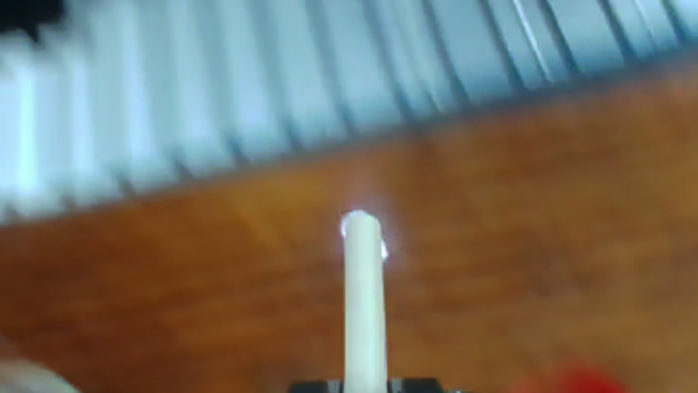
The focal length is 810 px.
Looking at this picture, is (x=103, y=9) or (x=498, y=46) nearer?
(x=498, y=46)

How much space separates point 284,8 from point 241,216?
20.1 cm

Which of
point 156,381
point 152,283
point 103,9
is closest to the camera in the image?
point 156,381

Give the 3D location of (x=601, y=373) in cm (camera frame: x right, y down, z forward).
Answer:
(14.8, 10.4, 47.9)

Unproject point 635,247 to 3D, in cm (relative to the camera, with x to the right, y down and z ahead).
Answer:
(18.2, 3.2, 51.6)

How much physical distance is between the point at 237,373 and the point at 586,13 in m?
0.375

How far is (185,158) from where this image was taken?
0.606 m

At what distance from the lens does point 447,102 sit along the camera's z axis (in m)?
0.599

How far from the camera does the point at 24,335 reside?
548 mm

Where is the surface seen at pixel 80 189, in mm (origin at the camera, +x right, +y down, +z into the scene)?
(-197, -5, 606)

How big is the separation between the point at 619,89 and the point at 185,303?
1.111 feet

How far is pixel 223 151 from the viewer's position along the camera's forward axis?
605 millimetres

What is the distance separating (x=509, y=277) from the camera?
1.699 feet

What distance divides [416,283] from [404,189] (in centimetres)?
7.3

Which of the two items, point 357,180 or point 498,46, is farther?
point 498,46

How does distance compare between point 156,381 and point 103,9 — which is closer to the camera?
point 156,381

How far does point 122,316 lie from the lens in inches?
21.45

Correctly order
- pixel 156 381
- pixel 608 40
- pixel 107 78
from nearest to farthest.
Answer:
pixel 156 381 < pixel 608 40 < pixel 107 78

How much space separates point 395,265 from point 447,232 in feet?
0.137

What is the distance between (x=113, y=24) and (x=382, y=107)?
0.823 ft

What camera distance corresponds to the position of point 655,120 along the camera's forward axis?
565mm

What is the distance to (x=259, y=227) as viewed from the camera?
566 mm

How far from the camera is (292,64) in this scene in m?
0.642
